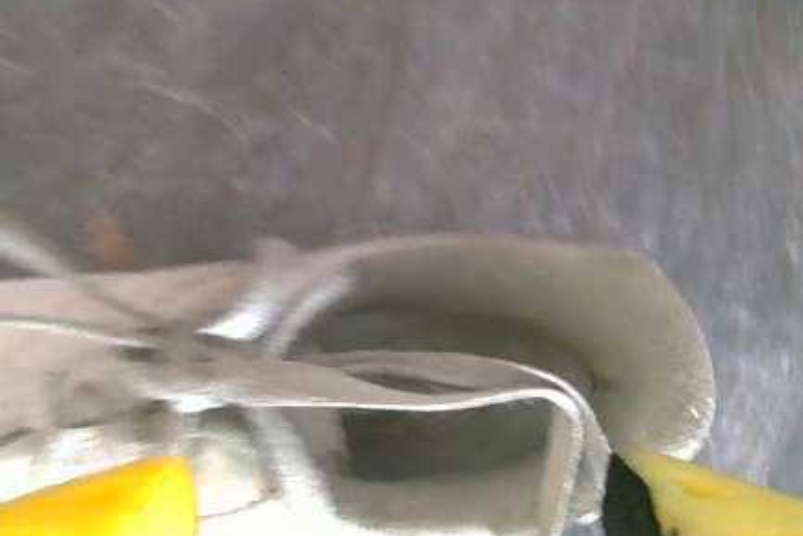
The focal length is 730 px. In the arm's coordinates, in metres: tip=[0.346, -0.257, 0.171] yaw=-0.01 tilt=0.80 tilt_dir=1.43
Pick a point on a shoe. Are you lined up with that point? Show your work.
Shoe: at (444, 371)
Where the gripper would land if lowered vertically: (364, 485)
Offset right in the image ≈ 0.015 m
Offset up in the image ≈ 0.021 m
Image right, in the arm's axes = (cos(yaw), sin(yaw)) = (cos(-0.01), sin(-0.01)) = (1.000, -0.010)
Image up, in the arm's axes = (-sin(yaw), cos(yaw)) = (0.010, 1.000)
Move = offset right * image right + offset up * image up = 0.015 * (1.000, -0.010) + 0.021 * (0.010, 1.000) = (0.015, 0.021) m
Target = tip + move = (0.346, -0.257) + (0.015, 0.021) = (0.361, -0.236) m
Distance to move = sqrt(0.015^2 + 0.021^2) = 0.026 m
Lined up (within 0.02 m)? 0.026 >= 0.02, so no
